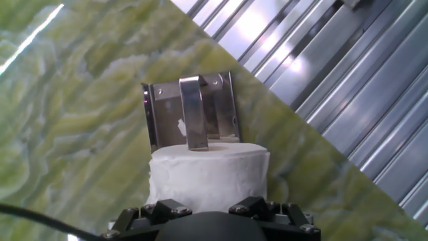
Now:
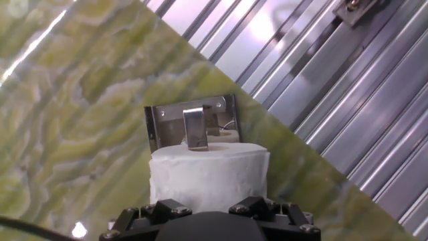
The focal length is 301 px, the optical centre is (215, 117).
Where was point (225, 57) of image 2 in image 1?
[227, 37]
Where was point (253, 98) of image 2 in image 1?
[255, 77]
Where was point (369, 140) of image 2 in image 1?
[369, 121]
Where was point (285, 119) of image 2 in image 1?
[286, 98]
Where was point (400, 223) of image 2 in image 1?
[400, 206]
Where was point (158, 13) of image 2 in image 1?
out of view
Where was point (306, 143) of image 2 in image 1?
[307, 122]
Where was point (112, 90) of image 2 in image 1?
[115, 65]
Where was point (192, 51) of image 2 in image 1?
[196, 28]
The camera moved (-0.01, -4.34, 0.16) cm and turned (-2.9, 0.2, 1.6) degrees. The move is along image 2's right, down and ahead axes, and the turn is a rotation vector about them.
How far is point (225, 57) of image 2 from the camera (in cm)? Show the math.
Same point in image 1: (227, 37)
Lens distortion: small
With the camera's turn undone = (227, 37) rotated by (2.9, -0.2, -1.6) degrees = (224, 20)
Parallax in y = 20 − 57 = -37 px
Pixels from centre = 20 − 117 = -97 px
Depth = (focal length × move down − pixels from centre × move ahead) ÷ parallax = (301 × (-4.34) − (-97) × 0.16) ÷ (-37) = (-1306.34 − (-15.52)) ÷ (-37) = -1290.82 ÷ (-37) = 34.9 cm
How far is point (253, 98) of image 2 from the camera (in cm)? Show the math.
Same point in image 1: (255, 77)
Lens distortion: small
With the camera's turn undone = (255, 77) rotated by (2.9, -0.2, -1.6) degrees = (253, 60)
Parallax in y = 60 − 98 = -38 px
Pixels from centre = 60 − 117 = -57 px
Depth = (focal length × move down − pixels from centre × move ahead) ÷ parallax = (301 × (-4.34) − (-57) × 0.16) ÷ (-38) = (-1306.34 − (-9.12)) ÷ (-38) = -1297.22 ÷ (-38) = 34.1 cm
